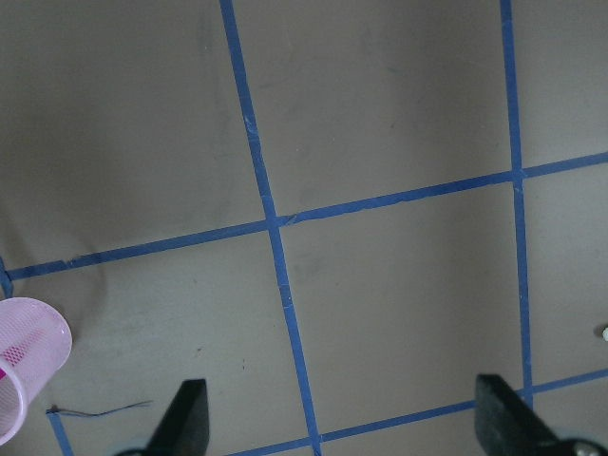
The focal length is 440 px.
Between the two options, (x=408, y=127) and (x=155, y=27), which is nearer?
(x=155, y=27)

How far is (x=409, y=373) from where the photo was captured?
461 mm

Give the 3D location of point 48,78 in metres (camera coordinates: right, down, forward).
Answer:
(-0.211, -0.123, 0.361)

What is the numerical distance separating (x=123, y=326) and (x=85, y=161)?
0.156m

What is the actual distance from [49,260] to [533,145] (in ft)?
1.501

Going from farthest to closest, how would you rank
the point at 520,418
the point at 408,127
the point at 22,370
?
the point at 408,127 > the point at 22,370 > the point at 520,418

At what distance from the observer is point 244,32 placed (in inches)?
14.47

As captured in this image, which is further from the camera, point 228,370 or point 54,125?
point 228,370

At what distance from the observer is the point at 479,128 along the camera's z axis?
406mm

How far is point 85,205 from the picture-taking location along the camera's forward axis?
1.275 ft

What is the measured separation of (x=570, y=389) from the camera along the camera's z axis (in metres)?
0.487

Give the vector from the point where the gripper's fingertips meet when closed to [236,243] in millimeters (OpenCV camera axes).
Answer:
(-77, -43, 250)

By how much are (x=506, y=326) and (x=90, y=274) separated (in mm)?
413

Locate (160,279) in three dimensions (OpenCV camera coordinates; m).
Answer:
(-0.136, 0.048, 0.411)

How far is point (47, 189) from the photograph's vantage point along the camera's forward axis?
382 mm

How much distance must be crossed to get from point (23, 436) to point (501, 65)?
0.578 meters

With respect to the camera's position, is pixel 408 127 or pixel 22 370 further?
pixel 408 127

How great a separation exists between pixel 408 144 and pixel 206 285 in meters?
0.228

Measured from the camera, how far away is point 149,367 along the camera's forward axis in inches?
16.96

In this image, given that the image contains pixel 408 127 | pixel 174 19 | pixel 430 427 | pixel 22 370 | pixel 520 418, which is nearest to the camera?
pixel 520 418

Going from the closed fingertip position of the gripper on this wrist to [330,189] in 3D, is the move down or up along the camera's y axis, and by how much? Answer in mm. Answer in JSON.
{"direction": "up", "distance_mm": 93}

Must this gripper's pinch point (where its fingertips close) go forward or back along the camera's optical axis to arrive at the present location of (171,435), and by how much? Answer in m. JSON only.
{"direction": "back", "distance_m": 0.048}

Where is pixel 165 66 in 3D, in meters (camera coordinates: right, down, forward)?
(-0.117, -0.135, 0.368)

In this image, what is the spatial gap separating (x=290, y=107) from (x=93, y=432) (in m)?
0.373

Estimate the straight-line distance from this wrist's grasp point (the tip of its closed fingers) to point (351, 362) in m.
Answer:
0.304

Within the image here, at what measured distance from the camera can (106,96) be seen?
0.369 metres

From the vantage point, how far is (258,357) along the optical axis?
440 mm
